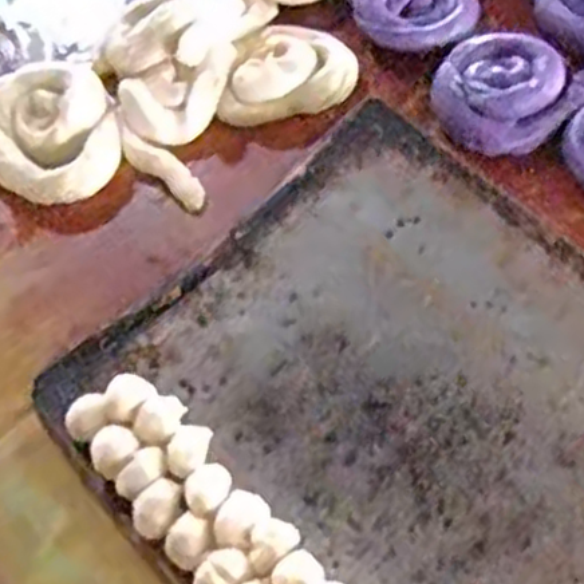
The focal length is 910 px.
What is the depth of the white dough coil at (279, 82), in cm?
75.1
